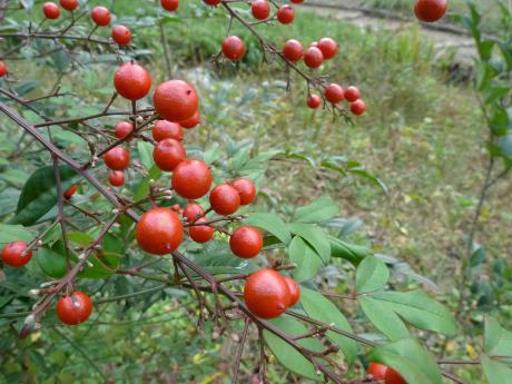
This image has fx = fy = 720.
Need depth of the red berry at (159, 232) from the camera.
A: 116 millimeters B: 451 millimeters C: 58 millimeters D: 228 millimeters
A
So how far away from us is the green leaf at (330, 317) in this picture?
A: 68 millimeters B: 129 millimeters C: 245 millimeters
B
Which is the more distant of the ripe red fruit at (266, 294) and the spot at pixel (48, 179)?
A: the ripe red fruit at (266, 294) B: the spot at pixel (48, 179)
B
What depth does the camera see the spot at pixel (31, 198) at?
A: 265 millimeters B: 151 millimeters
B
Estimate the distance from the camera to the spot at pixel (252, 245).
A: 131 millimeters B: 190 millimeters
A
Estimate, in the real 3D scene, the distance from the green leaf at (330, 317) to the ripe red fruit at (266, 294).
19 millimeters
Estimate the distance that separates the red berry at (159, 232) and the spot at pixel (312, 257).
A: 20 millimeters B: 39 millimeters
B
Can you tell how far the spot at pixel (312, 257) is from the camera?
A: 271 millimeters B: 516 millimeters C: 982 millimeters D: 143 millimeters
D
